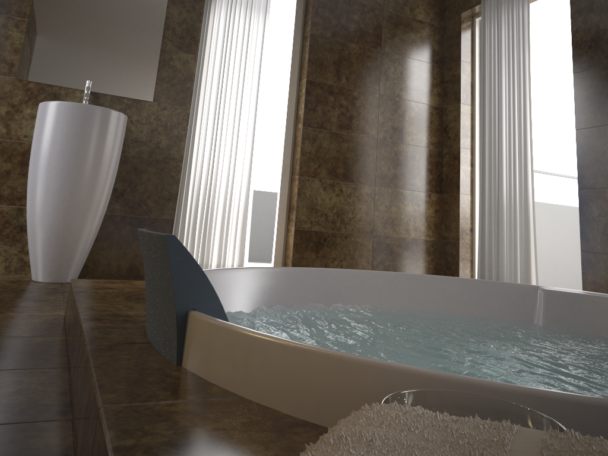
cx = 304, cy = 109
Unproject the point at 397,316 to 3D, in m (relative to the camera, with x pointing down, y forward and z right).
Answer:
(0.74, 1.84, 0.33)

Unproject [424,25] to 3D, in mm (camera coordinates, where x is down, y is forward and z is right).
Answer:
(-714, 4326, 1014)

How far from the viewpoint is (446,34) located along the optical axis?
439 centimetres

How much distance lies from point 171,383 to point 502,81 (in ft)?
11.1

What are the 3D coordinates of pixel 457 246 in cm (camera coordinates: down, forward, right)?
(103, 385, 115)

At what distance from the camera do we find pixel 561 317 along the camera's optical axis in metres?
1.89

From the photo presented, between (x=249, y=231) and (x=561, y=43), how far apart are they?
114 inches

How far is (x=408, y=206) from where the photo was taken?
3937mm

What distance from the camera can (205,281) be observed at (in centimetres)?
89

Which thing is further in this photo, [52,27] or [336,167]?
[336,167]

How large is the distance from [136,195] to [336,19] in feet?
6.39

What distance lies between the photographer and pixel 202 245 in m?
3.17

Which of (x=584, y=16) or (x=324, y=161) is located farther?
(x=324, y=161)

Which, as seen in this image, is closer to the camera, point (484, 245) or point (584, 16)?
point (584, 16)

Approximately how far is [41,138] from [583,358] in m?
2.49

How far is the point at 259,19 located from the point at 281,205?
1329mm

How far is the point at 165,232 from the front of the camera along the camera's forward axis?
3138 millimetres

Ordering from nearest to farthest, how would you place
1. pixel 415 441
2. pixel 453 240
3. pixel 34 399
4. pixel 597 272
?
1. pixel 415 441
2. pixel 34 399
3. pixel 597 272
4. pixel 453 240

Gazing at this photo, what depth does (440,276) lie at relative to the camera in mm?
2185

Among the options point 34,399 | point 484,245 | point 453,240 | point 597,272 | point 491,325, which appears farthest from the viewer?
point 453,240

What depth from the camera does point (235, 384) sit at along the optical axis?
0.73m

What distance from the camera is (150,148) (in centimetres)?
319

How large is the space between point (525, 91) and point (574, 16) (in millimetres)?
556
